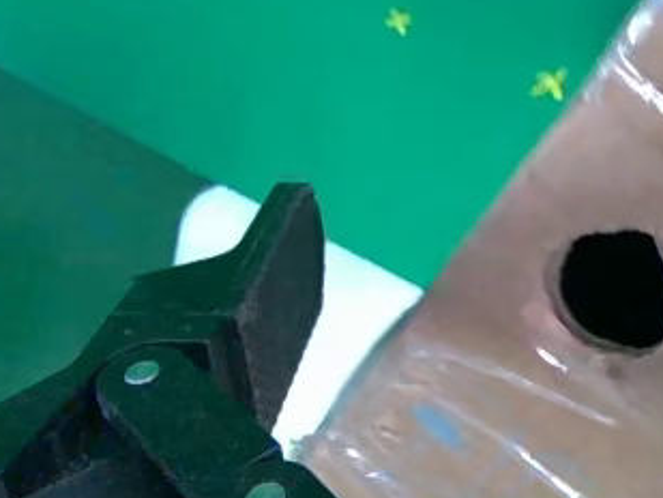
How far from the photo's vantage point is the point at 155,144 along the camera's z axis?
1.520 feet

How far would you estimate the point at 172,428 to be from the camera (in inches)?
3.98

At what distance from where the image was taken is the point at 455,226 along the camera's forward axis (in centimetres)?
39.8

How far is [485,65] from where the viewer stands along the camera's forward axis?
0.358 m

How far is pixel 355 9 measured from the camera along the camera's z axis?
378 millimetres

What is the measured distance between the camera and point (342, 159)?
413mm

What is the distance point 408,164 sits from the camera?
0.396m

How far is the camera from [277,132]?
42.4cm
